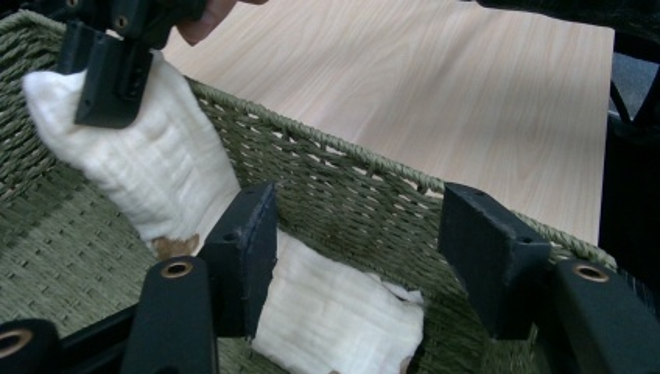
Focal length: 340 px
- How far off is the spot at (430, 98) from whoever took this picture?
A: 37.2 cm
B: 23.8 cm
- A: 37.2 cm
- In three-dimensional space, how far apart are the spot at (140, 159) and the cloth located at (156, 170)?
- 1.0 cm
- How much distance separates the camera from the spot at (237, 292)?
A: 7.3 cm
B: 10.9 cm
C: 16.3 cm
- A: 7.3 cm
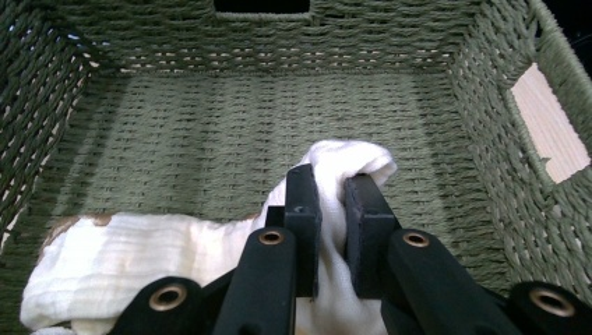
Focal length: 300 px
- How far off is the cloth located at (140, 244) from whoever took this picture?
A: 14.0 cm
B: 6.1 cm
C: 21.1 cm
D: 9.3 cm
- C: 21.1 cm
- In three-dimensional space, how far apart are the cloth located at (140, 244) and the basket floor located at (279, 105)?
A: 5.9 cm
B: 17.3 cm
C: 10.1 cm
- B: 17.3 cm
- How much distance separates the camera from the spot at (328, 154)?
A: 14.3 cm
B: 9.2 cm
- B: 9.2 cm
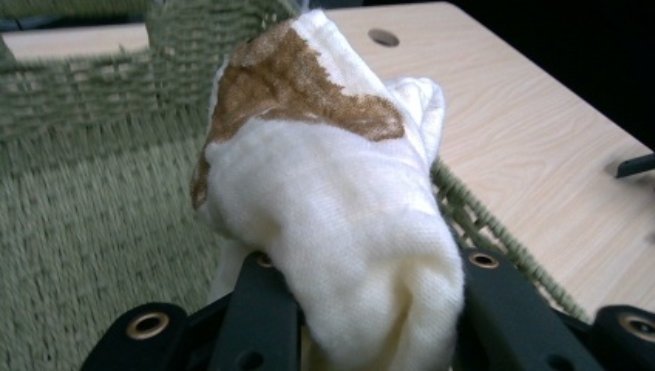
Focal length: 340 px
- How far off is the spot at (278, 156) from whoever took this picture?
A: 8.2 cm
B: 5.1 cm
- A: 8.2 cm
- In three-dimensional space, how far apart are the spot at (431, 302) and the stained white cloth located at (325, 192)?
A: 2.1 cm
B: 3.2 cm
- B: 3.2 cm
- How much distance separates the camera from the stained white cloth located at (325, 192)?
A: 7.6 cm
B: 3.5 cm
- A: 7.6 cm
